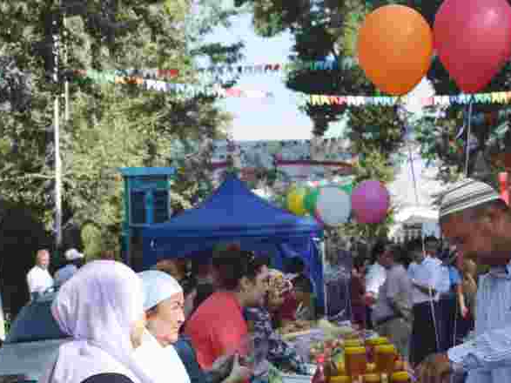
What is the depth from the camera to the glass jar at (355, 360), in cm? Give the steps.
Edges: (355, 345), (355, 376)
Real size across the line of sight ≈ 19.5 cm
Apparent size = 376 − 345 = 31 px
Focal length ≈ 1080 px
Distance = focal length × real size ÷ apparent size = 1080 × 19.5 ÷ 31 = 679.4 cm
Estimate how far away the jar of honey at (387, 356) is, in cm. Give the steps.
Edges: (388, 343), (388, 372)
Real size across the line of sight ≈ 19.2 cm
Apparent size = 372 − 343 = 29 px
Distance = focal length × real size ÷ apparent size = 1080 × 19.2 ÷ 29 = 715.0 cm
